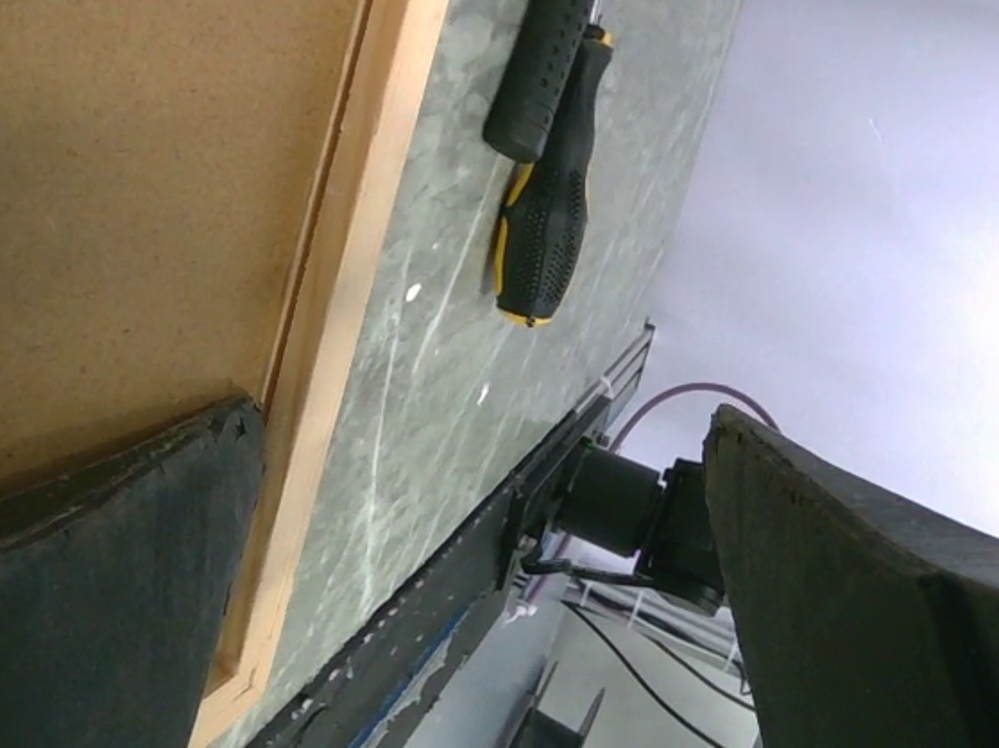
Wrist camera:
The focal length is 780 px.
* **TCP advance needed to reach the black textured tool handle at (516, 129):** 0.110 m
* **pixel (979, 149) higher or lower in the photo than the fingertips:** higher
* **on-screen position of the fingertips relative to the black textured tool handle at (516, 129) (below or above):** below
